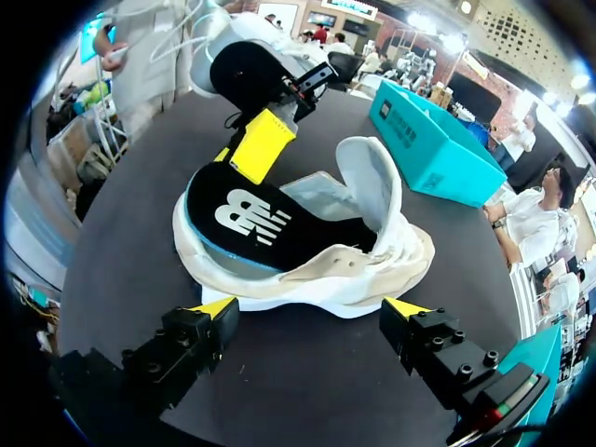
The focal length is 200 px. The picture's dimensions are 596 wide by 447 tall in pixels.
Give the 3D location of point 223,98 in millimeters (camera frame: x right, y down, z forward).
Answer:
(-269, -401, 459)

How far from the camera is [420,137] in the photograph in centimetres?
32.3

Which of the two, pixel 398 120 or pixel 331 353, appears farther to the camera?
pixel 398 120

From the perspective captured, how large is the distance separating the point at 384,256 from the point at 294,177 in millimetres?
214

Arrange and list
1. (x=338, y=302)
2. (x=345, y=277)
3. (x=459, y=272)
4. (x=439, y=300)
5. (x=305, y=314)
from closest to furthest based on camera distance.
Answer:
(x=345, y=277) < (x=338, y=302) < (x=305, y=314) < (x=439, y=300) < (x=459, y=272)

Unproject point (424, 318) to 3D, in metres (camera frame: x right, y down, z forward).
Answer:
(0.050, 0.040, 0.070)

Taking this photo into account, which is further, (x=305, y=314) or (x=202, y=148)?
(x=202, y=148)

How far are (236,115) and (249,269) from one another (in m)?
0.431

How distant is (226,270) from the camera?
12.4 cm

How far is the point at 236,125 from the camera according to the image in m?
0.171

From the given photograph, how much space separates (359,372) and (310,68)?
1.204 ft

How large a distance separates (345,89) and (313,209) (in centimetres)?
181.7

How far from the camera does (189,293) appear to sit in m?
0.180

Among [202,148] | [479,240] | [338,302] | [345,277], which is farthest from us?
[479,240]

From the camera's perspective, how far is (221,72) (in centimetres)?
12.6

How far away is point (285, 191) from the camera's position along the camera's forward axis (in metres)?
0.164

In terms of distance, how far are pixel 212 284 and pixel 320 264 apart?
0.078 m

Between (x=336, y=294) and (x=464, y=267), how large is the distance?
0.977ft

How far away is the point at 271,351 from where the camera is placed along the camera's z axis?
16.9cm

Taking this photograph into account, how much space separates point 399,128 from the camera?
39.4 centimetres

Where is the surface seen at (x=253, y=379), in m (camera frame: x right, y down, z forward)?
(-0.057, 0.151, 0.148)

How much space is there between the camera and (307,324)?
193mm
